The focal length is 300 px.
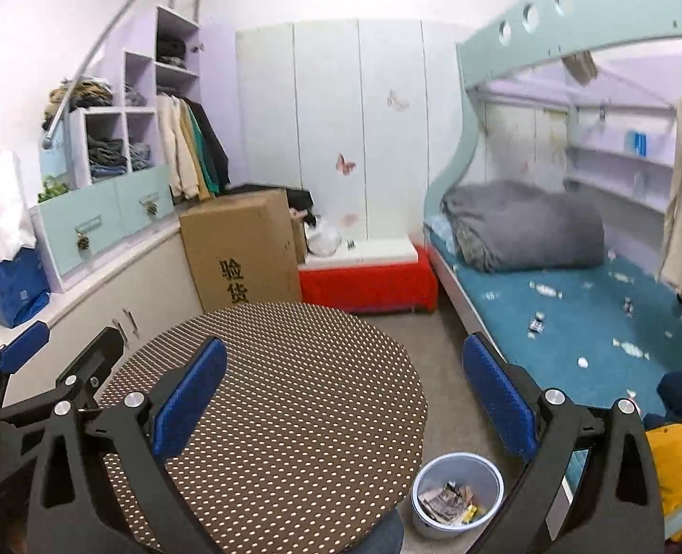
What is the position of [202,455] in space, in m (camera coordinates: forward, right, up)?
(0.318, -0.189, -0.249)

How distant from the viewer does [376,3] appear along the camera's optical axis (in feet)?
4.03

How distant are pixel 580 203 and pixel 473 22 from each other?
52.83 inches

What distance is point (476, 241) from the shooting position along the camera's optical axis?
49.32 inches

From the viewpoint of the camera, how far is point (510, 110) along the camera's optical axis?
4.830 feet

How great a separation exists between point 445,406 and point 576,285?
0.83 meters

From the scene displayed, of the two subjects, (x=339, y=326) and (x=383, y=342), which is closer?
(x=383, y=342)

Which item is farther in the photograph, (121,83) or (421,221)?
(421,221)

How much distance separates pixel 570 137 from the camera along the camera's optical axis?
4.802ft

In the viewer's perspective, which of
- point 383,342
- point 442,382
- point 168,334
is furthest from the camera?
point 442,382

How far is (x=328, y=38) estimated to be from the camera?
1.36 metres

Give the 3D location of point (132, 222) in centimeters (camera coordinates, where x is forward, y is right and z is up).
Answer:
(97.6, -86.1, 20.3)

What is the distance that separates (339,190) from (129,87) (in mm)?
1397

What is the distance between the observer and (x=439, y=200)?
1764 mm

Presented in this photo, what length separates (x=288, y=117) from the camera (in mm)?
1598

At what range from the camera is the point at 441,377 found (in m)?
1.30

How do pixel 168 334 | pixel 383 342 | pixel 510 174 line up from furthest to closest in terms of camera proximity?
pixel 510 174, pixel 168 334, pixel 383 342

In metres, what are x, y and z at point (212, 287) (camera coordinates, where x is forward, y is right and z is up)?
(1.310, -0.609, -0.058)

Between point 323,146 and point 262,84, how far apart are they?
577 millimetres

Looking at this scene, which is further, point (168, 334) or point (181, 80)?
point (181, 80)

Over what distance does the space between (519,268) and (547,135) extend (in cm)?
114.4

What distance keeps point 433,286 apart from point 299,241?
2.677 ft

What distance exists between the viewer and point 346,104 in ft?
5.11
